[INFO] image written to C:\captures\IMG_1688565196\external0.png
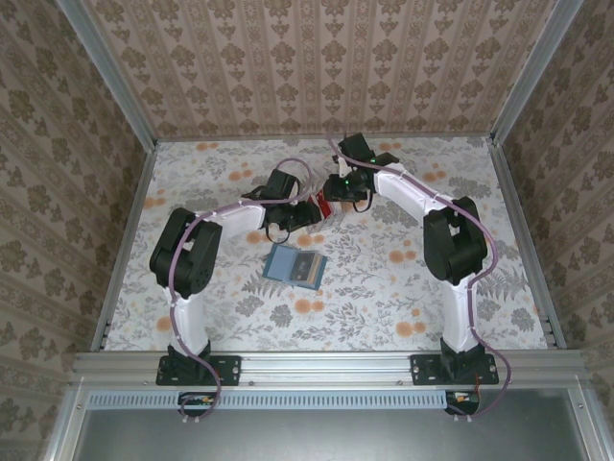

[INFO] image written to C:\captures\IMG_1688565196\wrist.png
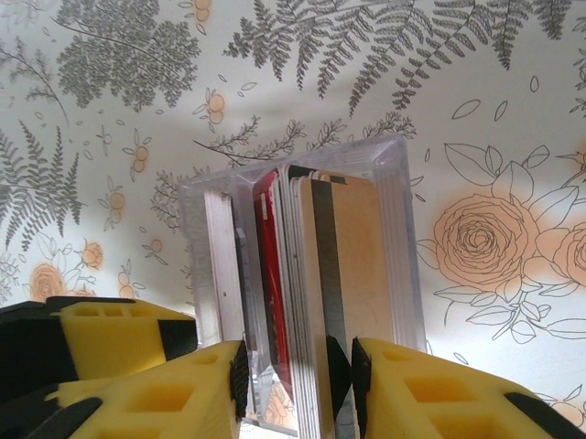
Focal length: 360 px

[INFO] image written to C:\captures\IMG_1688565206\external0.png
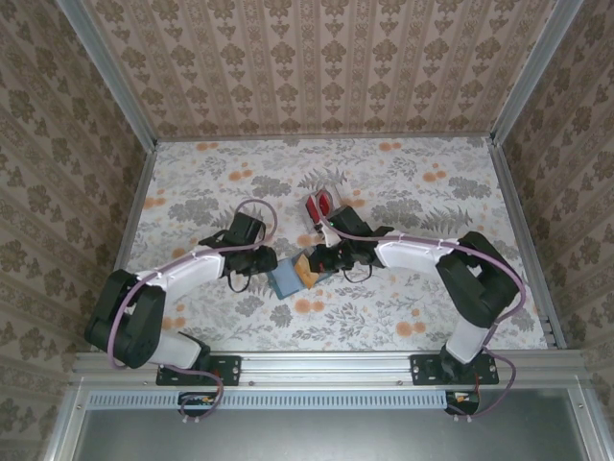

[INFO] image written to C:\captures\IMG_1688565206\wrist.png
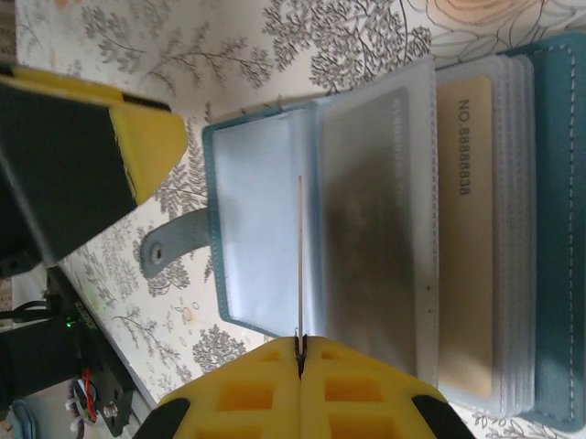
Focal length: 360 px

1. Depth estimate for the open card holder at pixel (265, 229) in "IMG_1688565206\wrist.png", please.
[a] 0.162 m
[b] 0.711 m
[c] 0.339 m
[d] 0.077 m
a
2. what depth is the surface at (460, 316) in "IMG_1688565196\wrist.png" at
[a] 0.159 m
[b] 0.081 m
a
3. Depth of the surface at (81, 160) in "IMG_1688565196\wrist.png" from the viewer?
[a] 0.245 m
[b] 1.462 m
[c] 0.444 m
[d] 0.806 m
a
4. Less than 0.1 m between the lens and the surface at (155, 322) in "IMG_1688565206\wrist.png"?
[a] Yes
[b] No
b
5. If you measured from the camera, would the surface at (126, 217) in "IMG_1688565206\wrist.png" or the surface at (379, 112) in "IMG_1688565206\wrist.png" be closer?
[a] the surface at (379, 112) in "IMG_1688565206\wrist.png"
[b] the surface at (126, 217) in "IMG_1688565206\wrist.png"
a
